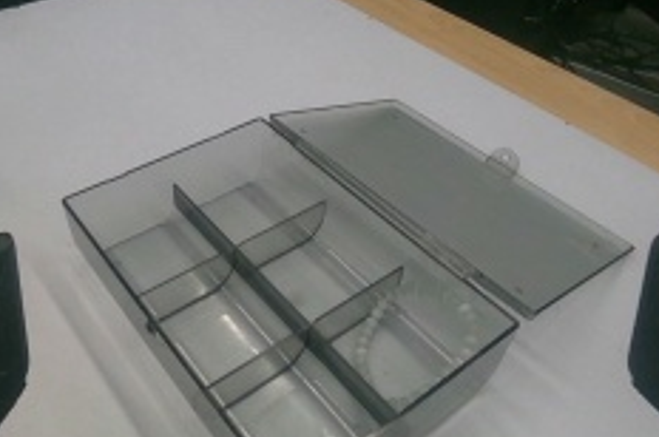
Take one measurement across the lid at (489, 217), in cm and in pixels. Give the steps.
Real span ≈ 18.6 cm
Edge pixels: (345, 106), (576, 285)
Span in the image = √((576 − 345)² + (285 − 106)²) = 292 px
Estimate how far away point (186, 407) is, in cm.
27.3
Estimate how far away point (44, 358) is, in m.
0.289
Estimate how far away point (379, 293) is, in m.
0.299
